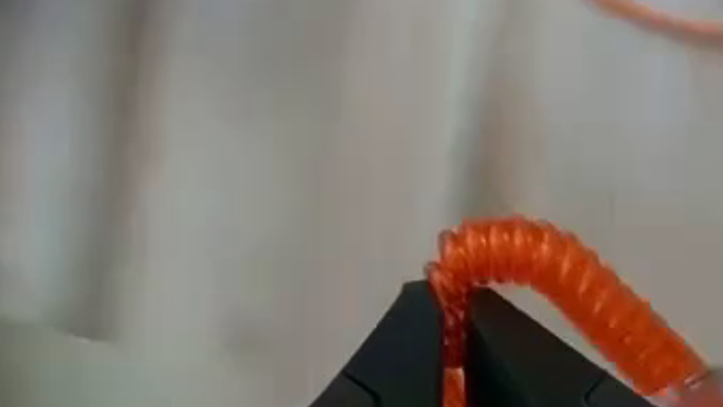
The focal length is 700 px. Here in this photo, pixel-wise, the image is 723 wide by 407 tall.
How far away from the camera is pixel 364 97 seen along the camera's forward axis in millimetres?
173

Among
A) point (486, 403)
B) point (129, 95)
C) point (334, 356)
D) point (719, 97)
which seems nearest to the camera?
point (486, 403)

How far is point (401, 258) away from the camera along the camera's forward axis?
0.554 ft

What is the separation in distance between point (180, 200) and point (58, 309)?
0.051m

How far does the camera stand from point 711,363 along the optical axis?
0.146 meters

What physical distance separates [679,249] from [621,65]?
4.3 centimetres

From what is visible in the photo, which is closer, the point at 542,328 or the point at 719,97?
the point at 542,328

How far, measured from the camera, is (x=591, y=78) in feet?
0.511

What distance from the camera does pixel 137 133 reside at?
0.195 metres

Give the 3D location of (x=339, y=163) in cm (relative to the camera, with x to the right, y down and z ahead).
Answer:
(-0.5, -1.0, 17.5)

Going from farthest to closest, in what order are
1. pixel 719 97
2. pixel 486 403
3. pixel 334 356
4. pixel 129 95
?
pixel 129 95 > pixel 334 356 > pixel 719 97 > pixel 486 403

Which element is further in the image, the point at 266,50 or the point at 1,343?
the point at 1,343

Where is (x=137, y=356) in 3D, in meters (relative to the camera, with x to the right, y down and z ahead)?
(-0.062, 0.042, 0.192)

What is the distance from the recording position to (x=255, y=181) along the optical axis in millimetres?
183

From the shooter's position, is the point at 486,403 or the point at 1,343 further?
the point at 1,343

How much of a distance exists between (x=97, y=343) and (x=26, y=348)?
0.025 metres

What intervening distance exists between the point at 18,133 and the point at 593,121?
164 millimetres

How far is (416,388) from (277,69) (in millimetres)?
126

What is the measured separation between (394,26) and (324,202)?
0.047 m

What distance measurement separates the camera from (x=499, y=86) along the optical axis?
16.3 cm

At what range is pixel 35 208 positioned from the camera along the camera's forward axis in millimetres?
206

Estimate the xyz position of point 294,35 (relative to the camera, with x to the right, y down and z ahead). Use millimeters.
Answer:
(-17, -44, 180)

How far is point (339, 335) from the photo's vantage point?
0.568 feet
